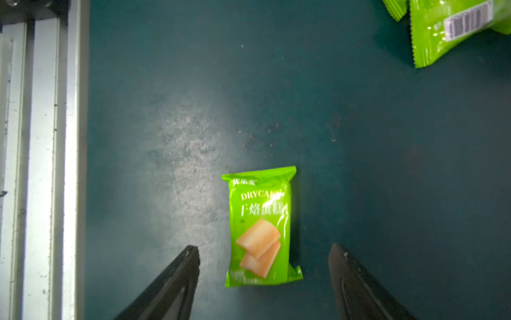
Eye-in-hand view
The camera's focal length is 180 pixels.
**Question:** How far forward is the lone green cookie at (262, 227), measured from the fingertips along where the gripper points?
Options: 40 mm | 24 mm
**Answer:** 24 mm

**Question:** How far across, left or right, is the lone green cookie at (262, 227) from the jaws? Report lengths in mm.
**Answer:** right 2 mm

